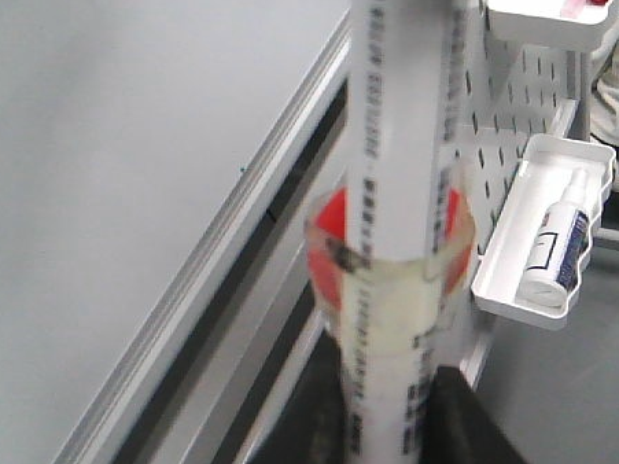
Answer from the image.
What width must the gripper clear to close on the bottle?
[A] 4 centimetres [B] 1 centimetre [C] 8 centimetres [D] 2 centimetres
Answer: A
